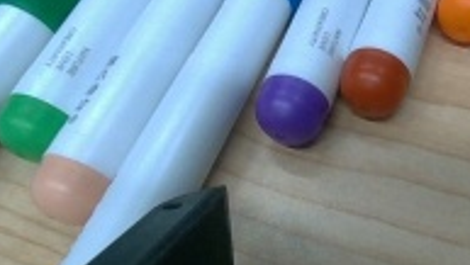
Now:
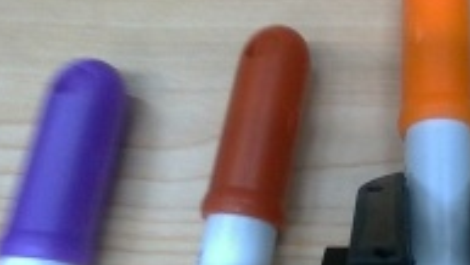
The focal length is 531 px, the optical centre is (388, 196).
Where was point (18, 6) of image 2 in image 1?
out of view
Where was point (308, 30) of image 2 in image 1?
out of view
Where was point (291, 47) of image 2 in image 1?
out of view
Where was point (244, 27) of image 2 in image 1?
out of view
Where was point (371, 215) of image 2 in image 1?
on the gripper
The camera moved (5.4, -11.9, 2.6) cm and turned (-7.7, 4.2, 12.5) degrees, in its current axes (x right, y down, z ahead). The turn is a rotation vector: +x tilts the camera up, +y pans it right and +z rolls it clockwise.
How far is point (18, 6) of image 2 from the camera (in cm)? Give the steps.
In image 1: out of view, so can't triangulate
Depth ≈ 14.2 cm
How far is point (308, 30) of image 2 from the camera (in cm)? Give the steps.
In image 1: out of view, so can't triangulate
Depth ≈ 13.6 cm
